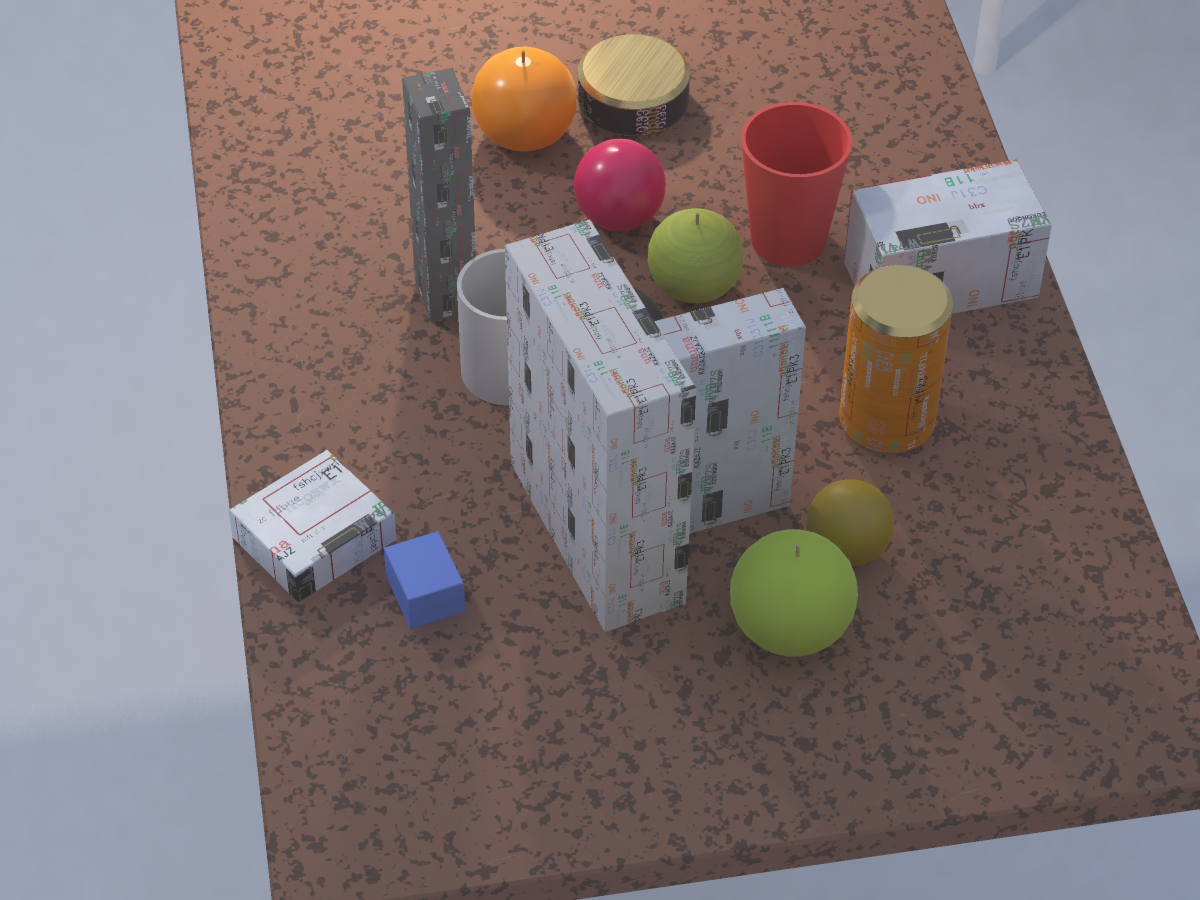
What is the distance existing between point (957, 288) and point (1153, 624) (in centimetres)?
29.8

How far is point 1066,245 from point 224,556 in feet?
3.380

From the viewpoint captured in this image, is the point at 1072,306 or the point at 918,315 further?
the point at 1072,306

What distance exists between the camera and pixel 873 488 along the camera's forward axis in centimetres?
176.0

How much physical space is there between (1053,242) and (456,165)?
4.704 feet

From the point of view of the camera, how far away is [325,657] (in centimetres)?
173.0

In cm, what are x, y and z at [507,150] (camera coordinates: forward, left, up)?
(204.5, 7.0, 22.5)

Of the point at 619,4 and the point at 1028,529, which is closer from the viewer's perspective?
the point at 1028,529

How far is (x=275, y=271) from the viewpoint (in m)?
1.959

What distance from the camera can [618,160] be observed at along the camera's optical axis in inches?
76.44

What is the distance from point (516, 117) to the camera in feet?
6.541

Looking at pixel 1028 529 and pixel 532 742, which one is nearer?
pixel 532 742

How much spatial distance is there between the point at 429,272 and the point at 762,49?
38.9 cm

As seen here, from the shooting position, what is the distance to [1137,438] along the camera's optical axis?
2919 mm

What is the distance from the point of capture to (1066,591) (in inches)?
69.66

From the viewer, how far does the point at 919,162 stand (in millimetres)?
2039

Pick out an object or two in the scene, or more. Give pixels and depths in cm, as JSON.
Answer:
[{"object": "box", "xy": [312, 525], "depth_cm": 176.4}]

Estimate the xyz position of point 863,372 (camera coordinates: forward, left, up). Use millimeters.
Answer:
(1795, -174, 51)
